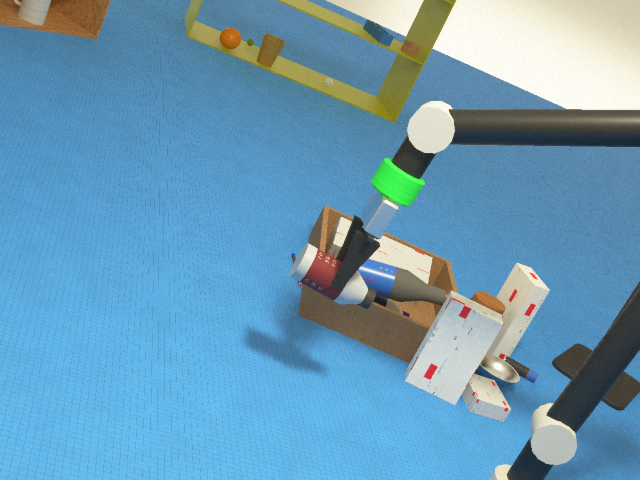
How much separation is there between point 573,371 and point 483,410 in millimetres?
431

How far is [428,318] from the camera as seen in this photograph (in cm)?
179.5

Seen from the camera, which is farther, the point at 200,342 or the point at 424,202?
the point at 424,202

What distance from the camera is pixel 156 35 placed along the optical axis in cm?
293.9

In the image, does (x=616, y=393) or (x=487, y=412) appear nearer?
(x=487, y=412)

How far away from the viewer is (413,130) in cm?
119.1

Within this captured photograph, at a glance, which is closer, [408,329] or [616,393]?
[408,329]

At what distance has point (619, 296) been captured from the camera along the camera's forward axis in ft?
8.496

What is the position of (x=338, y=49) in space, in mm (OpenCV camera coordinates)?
(90, -924, 4342)

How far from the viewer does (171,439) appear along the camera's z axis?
3.593ft

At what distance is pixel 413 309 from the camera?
1.802 meters

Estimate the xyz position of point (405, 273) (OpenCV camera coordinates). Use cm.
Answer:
(15.4, 6.0, 160.8)

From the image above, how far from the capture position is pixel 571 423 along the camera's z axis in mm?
1240

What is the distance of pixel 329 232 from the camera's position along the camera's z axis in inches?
75.34

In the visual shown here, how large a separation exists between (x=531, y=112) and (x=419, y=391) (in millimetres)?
547

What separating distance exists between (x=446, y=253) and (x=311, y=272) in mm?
1033

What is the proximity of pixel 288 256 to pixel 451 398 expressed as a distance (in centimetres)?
45.1

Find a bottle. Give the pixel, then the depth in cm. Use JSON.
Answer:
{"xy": [323, 275], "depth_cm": 125.5}
